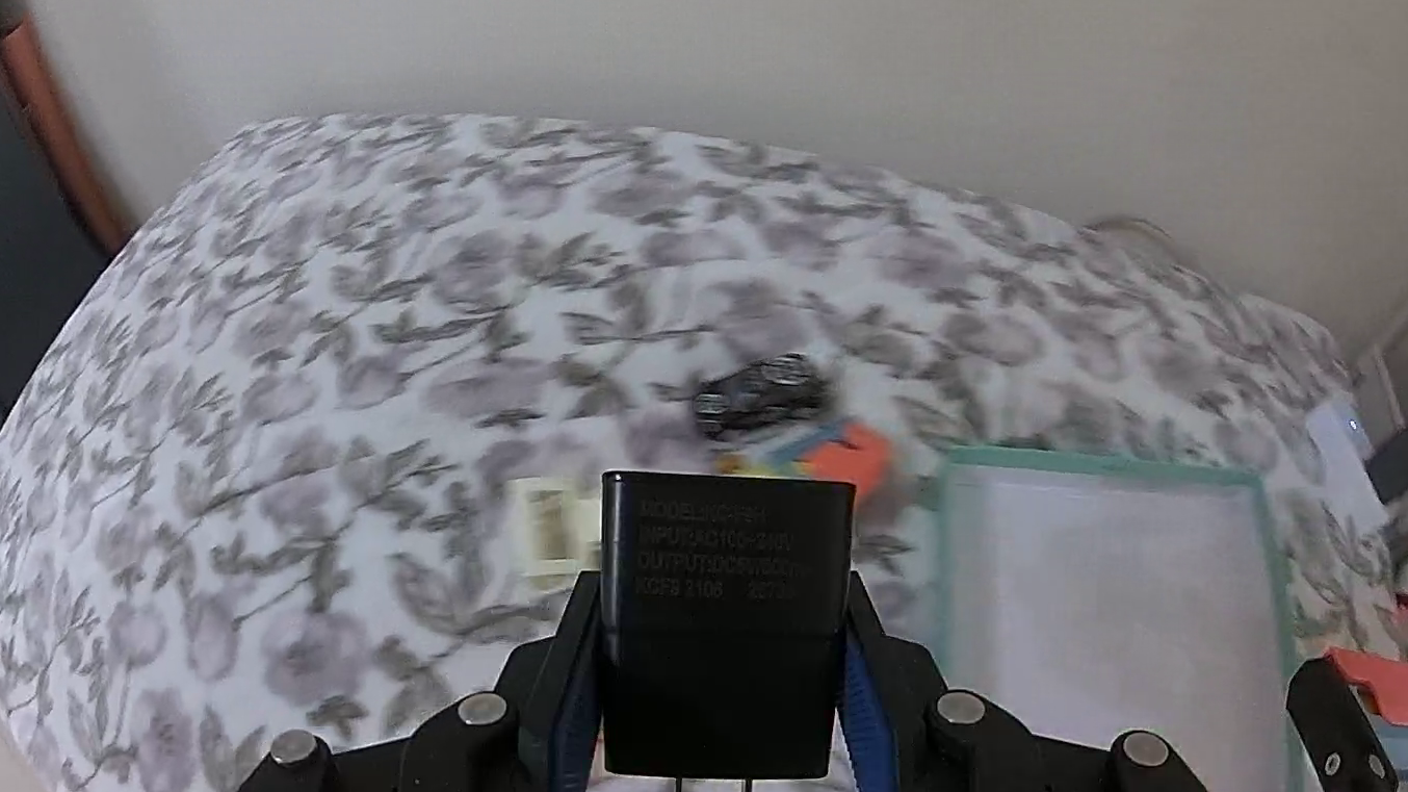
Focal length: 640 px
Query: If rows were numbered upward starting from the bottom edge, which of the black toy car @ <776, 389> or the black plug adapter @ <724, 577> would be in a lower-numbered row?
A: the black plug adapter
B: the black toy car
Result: A
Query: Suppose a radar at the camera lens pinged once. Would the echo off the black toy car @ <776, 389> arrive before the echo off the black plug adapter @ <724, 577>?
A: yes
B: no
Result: B
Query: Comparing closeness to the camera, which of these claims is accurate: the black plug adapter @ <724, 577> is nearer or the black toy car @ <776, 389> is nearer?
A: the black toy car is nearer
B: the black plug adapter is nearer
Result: B
